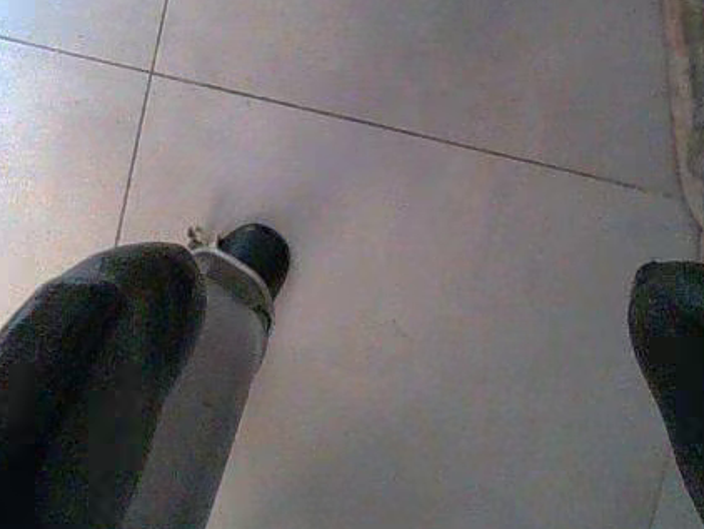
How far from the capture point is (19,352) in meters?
0.066

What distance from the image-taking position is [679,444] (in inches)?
3.55

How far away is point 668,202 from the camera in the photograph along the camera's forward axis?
1.999ft

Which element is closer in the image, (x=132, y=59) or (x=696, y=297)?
(x=696, y=297)

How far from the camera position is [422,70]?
578 mm

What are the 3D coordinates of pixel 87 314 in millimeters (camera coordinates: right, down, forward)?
(-28, 5, 72)

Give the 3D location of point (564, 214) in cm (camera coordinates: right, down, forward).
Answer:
(19.2, -4.6, 60.7)

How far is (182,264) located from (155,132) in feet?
1.681

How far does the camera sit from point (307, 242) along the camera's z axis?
23.59 inches

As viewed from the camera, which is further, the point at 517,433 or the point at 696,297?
the point at 517,433

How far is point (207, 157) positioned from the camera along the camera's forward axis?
0.581 meters

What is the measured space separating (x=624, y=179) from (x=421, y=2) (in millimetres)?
241

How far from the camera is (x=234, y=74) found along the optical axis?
57.0 cm

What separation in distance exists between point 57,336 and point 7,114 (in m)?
0.580

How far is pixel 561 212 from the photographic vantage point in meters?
0.606

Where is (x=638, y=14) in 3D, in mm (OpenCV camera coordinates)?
(252, -221, 580)

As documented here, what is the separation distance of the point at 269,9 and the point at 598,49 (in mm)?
290

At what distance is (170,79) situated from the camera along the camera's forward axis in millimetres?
569

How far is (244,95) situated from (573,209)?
0.309 m

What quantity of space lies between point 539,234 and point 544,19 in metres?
0.190
